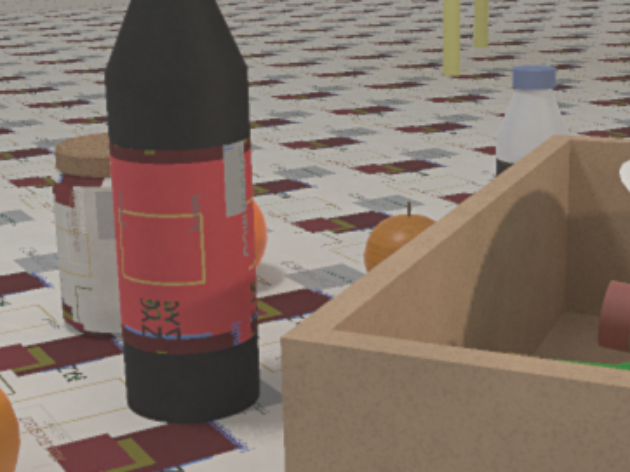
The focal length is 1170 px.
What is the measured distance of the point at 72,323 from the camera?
771 millimetres

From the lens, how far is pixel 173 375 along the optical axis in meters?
0.63

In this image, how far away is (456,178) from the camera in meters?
1.18

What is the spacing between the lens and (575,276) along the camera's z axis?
77.3 cm

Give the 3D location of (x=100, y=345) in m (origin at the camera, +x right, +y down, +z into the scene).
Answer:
(-0.137, 0.070, 0.753)

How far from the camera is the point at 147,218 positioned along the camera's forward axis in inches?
23.96

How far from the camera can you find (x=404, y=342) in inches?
16.25

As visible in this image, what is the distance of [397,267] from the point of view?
49.7 cm

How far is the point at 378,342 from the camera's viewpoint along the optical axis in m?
0.41

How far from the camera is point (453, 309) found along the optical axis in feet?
1.83
